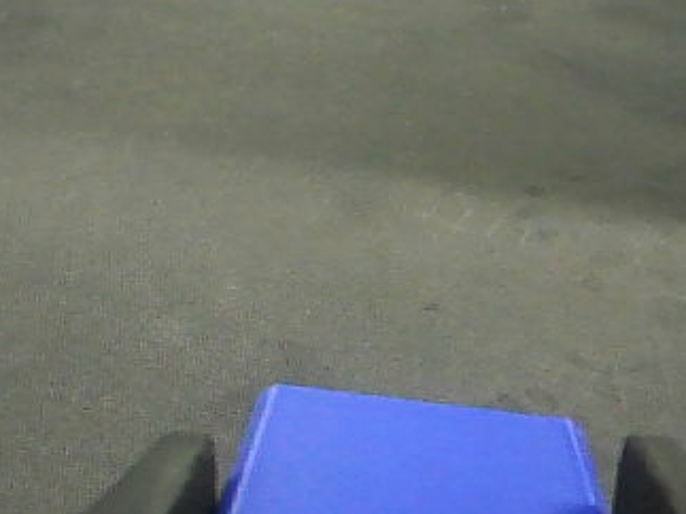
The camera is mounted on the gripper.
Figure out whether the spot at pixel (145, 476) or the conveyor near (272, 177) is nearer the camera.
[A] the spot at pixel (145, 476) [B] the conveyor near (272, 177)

[A] the spot at pixel (145, 476)

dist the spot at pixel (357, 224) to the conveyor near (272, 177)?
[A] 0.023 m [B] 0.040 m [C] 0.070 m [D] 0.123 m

[C] 0.070 m

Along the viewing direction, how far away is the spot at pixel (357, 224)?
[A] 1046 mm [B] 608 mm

[B] 608 mm

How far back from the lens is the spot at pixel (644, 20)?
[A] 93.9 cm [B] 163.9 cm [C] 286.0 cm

[A] 93.9 cm

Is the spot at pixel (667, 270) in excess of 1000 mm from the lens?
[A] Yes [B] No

[B] No

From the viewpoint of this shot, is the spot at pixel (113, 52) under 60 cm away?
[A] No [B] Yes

[A] No

